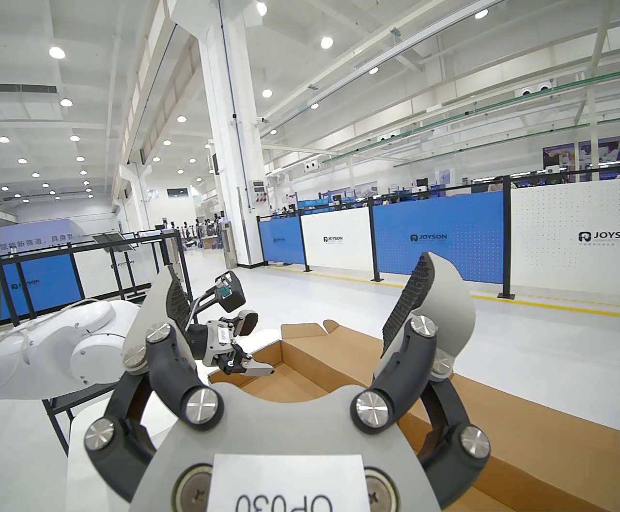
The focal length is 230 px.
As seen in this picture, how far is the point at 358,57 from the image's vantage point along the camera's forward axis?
376.0 cm

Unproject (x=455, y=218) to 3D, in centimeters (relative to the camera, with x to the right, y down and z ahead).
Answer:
(175.4, -34.9, 245.8)

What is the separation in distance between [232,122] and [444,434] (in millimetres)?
4045

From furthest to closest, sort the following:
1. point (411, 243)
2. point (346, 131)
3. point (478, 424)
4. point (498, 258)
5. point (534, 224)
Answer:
point (346, 131) > point (411, 243) > point (498, 258) > point (534, 224) > point (478, 424)

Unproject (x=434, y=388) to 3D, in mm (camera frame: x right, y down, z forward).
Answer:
(47, 46, 76)

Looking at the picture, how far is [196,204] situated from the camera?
5.768 meters

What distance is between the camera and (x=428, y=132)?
15.605 ft

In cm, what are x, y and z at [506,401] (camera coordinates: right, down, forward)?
(42.5, 29.7, 42.8)

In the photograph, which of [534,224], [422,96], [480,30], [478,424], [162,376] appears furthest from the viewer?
[422,96]

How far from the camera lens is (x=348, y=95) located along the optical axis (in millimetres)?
5221

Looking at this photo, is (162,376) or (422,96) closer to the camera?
(162,376)

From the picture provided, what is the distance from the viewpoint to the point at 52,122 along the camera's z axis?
13.490 ft

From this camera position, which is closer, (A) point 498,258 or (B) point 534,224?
(B) point 534,224

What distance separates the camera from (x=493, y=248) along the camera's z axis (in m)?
2.265

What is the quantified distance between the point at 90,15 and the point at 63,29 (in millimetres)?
412

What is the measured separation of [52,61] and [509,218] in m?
5.916

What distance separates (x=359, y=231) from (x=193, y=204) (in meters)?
4.096

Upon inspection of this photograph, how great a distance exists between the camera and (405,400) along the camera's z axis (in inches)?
2.42

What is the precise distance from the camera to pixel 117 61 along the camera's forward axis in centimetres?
336.3

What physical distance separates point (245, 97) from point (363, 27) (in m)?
2.200

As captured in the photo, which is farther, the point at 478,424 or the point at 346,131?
the point at 346,131

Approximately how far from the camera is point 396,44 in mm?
3294

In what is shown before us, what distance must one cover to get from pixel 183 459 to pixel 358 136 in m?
6.255
